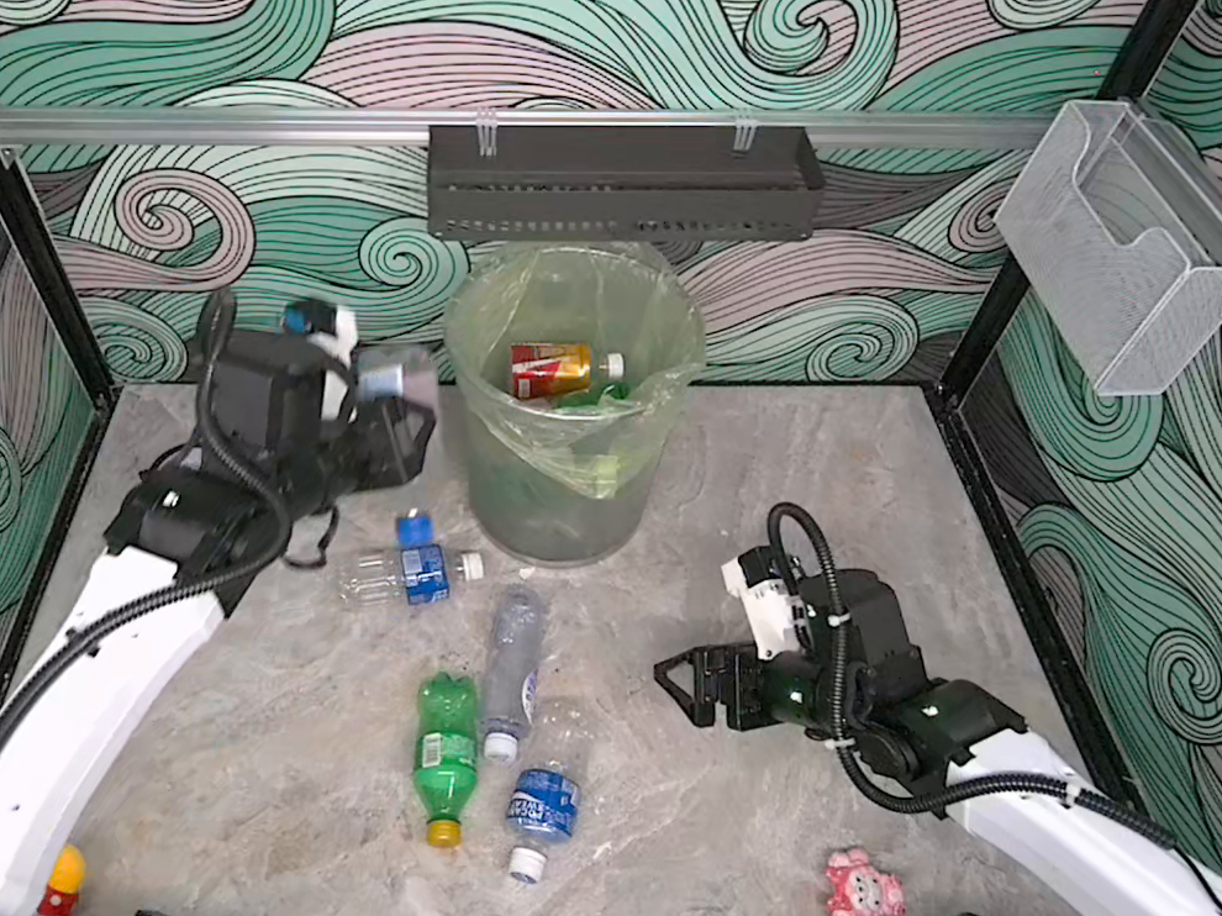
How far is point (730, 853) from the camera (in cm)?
84.5
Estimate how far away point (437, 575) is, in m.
0.977
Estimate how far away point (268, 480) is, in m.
0.539
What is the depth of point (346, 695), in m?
0.948
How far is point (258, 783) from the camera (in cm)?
88.6
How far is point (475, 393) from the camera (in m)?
0.845
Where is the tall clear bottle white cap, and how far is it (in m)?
(523, 627), 0.983 m
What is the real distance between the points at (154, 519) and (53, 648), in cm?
8.6
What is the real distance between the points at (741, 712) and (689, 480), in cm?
44.9
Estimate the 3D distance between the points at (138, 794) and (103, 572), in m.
0.495
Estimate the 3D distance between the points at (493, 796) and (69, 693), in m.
0.527
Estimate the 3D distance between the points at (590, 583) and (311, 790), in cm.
37.6
